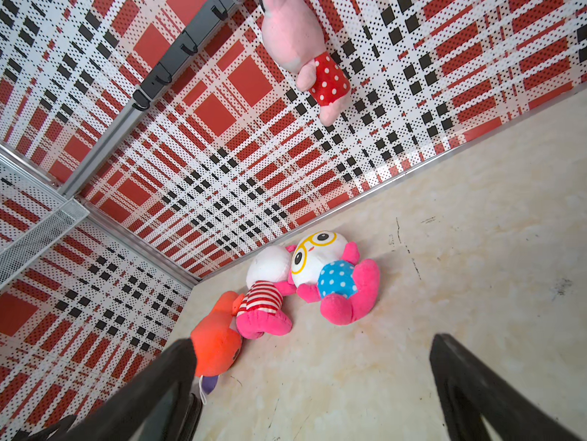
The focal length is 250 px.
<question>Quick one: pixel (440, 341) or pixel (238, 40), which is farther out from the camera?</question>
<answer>Pixel (238, 40).</answer>
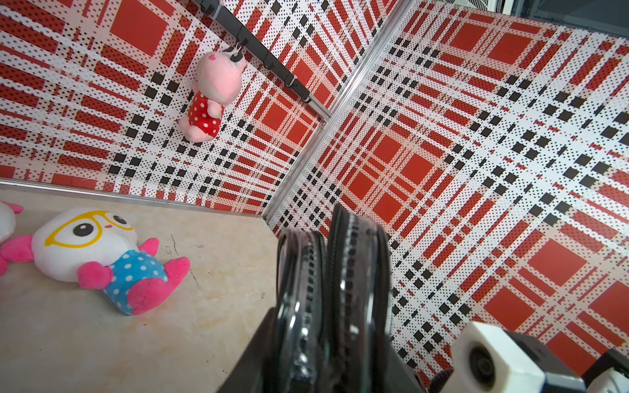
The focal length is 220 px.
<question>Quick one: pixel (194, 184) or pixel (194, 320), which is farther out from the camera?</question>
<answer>Pixel (194, 184).</answer>
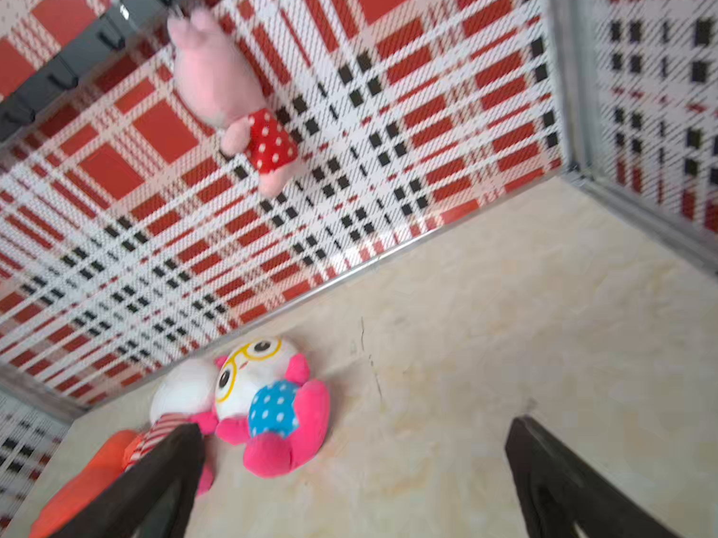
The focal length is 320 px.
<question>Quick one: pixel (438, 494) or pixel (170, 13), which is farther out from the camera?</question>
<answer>Pixel (170, 13).</answer>
